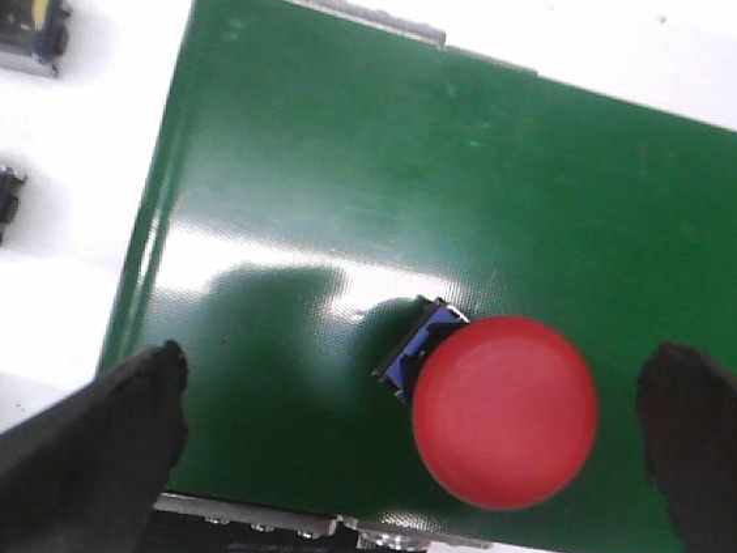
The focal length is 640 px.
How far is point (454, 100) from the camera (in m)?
0.20
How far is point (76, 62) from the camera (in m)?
0.25
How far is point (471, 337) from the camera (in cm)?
13.8
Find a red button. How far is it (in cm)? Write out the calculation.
Position in the image: (503, 403)
Edge pixels: (504, 317), (504, 509)
Size in the image = 509 - 317 = 192 px
True size ≈ 4.0 cm
Depth = focal length × true size / size in the image = 640 × 4.0 / 192 = 13.3 cm
